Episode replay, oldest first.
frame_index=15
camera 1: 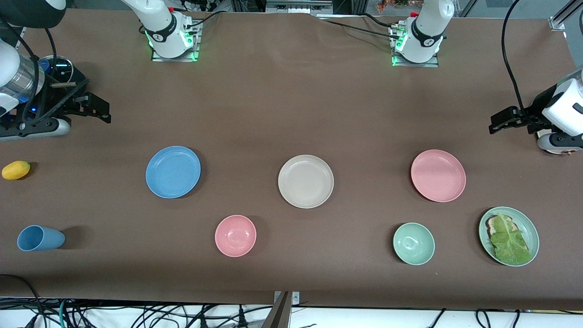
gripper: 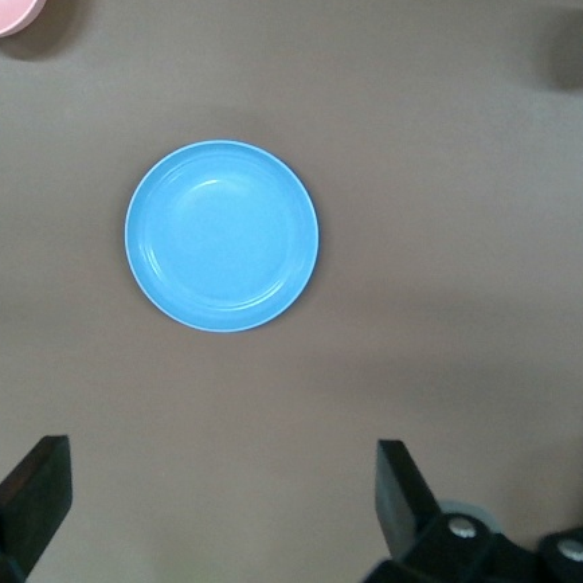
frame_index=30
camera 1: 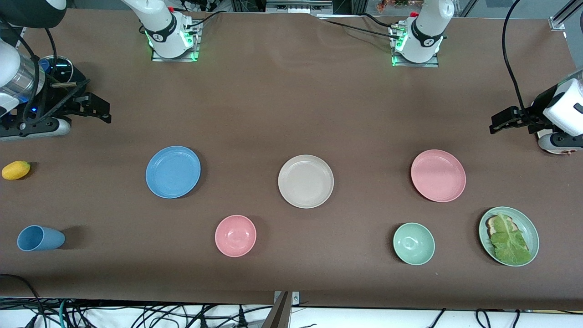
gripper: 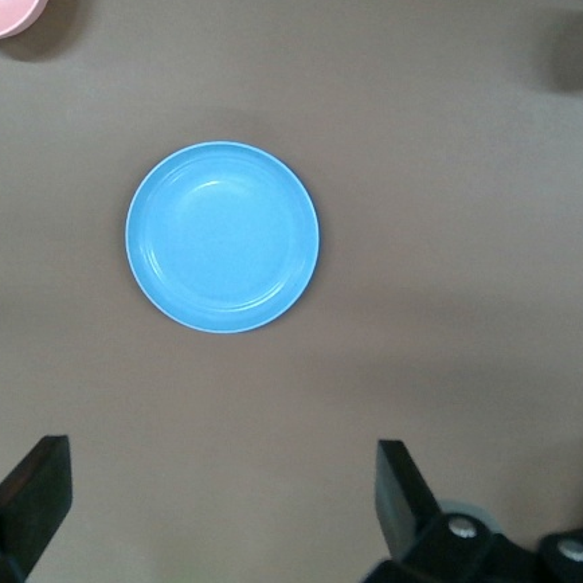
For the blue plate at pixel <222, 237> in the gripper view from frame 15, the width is 20.0 centimeters.
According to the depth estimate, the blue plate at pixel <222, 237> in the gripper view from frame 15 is 55.2 centimeters from the camera.
